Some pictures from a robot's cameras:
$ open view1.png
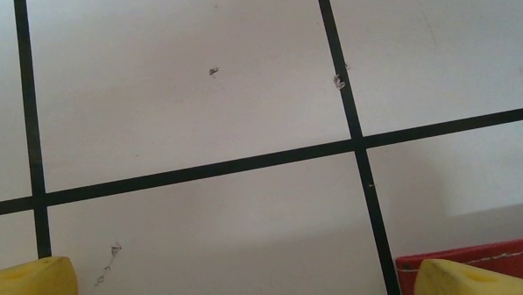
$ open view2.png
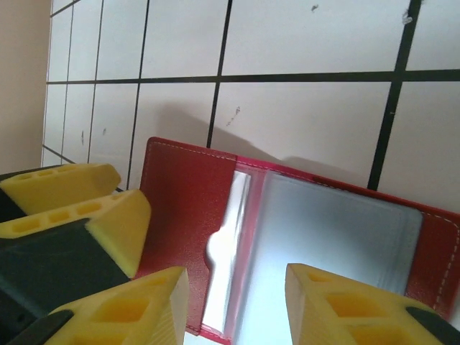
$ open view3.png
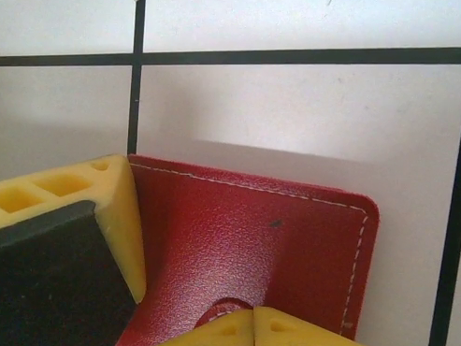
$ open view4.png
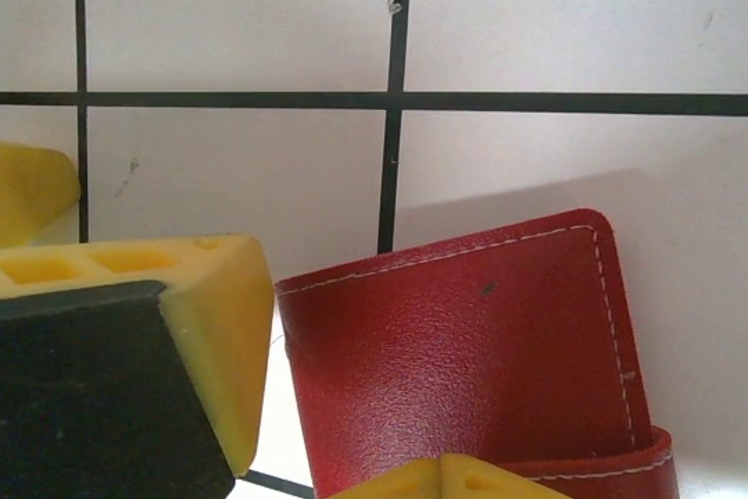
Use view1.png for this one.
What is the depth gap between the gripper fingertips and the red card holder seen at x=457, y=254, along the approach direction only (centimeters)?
About 0.7 cm along the axis.

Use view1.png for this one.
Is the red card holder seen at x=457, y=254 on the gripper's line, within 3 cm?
Nope.

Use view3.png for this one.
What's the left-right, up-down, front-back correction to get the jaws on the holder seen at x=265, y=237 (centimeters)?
Travel 0.3 cm to the right, 1.9 cm up and 1.4 cm forward.

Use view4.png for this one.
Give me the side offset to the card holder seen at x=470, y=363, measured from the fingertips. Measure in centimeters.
Best guess: 0.6 cm to the right.

